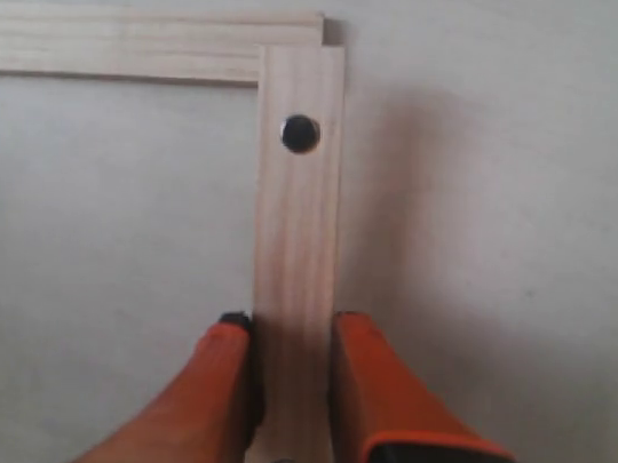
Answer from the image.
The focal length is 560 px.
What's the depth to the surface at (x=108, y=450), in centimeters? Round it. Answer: ~7 cm
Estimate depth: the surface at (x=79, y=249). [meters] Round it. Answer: ~0.15 m
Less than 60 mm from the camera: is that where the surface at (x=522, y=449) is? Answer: nope
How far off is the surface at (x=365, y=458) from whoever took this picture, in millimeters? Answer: ~70 mm
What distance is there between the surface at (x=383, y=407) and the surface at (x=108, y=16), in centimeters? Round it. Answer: ~12 cm
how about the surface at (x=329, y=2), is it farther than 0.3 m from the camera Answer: nope
